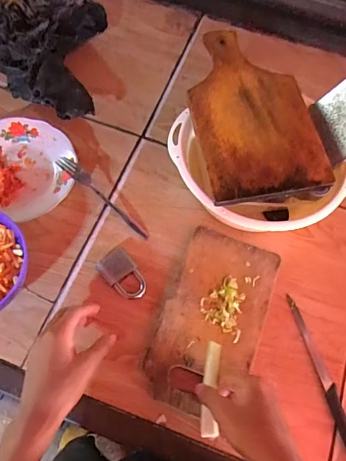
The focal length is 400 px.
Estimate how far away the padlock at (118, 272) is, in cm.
56.6
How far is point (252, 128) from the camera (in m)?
0.573
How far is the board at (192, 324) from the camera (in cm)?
55.0
